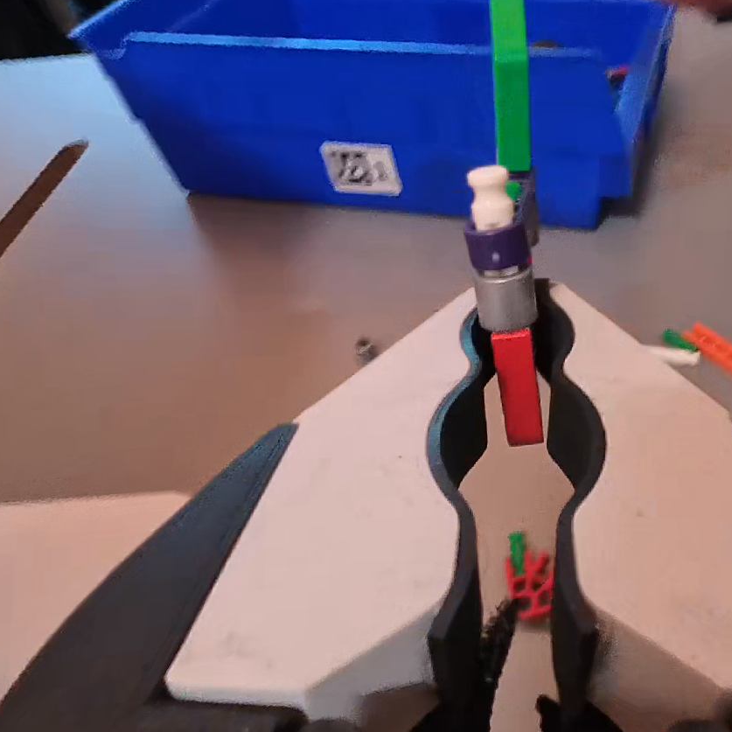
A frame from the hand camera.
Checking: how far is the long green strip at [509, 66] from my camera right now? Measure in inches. 4.9
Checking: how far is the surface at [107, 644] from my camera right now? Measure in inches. 2.9
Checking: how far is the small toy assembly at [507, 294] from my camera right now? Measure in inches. 4.4
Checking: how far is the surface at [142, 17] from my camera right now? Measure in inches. 17.3
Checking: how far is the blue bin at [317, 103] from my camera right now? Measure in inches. 14.7
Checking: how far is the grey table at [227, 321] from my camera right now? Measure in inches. 15.0
